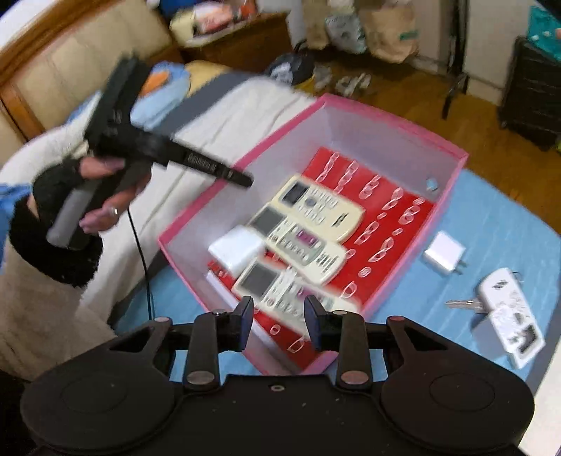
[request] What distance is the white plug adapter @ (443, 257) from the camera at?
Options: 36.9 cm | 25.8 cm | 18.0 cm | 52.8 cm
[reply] 25.8 cm
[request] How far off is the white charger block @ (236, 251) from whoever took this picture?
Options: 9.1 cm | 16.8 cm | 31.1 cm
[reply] 31.1 cm
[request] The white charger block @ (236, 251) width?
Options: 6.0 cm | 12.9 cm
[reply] 6.0 cm
